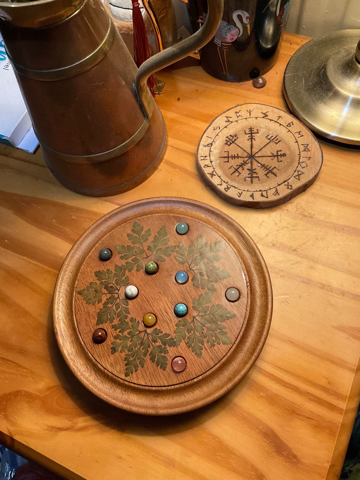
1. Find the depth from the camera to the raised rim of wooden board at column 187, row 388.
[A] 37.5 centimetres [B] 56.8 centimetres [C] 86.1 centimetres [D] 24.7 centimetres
[B]
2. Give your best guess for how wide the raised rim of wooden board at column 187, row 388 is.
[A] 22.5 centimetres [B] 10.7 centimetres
[A]
